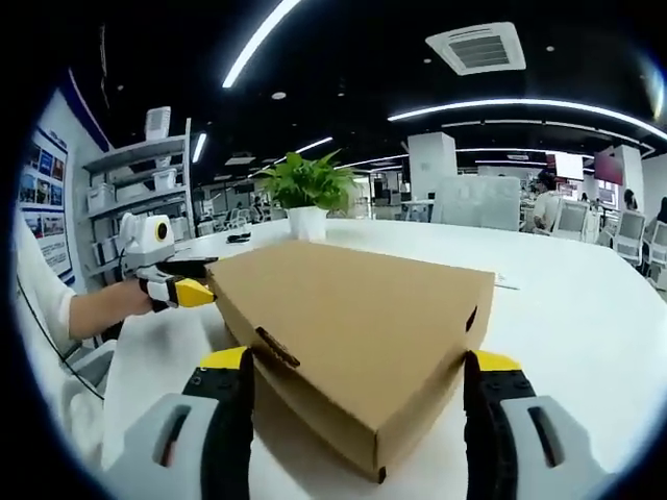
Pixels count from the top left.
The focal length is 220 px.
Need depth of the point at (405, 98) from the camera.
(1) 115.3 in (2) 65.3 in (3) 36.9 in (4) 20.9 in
(1)
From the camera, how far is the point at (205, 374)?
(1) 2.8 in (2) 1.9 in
(1)
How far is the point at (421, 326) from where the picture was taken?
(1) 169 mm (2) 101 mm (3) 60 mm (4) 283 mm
(2)
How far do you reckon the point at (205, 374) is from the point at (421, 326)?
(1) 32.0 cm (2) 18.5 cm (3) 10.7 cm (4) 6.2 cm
(3)
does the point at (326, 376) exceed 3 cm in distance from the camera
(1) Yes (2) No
(1)
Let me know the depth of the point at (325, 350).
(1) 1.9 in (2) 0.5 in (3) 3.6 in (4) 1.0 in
(3)
